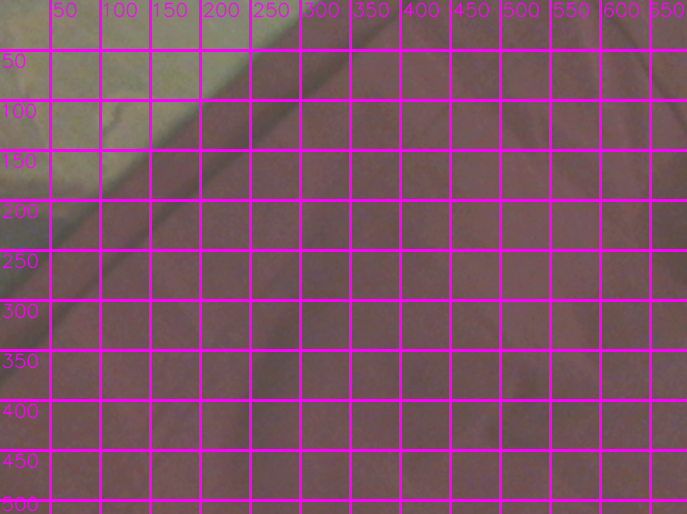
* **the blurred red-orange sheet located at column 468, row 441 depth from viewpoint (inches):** 8.1
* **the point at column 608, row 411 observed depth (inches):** 9.0
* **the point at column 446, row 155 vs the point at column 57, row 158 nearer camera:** point at column 57, row 158
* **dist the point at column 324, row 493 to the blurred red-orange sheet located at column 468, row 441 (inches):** 1.3
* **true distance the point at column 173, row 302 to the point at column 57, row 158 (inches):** 0.9
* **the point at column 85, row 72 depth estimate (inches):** 6.8
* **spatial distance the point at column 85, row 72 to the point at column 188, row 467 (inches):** 2.1
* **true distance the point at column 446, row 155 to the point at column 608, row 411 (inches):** 2.1
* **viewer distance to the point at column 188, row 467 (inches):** 6.5
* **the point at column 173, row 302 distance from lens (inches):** 6.7
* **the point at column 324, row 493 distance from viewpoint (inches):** 7.2
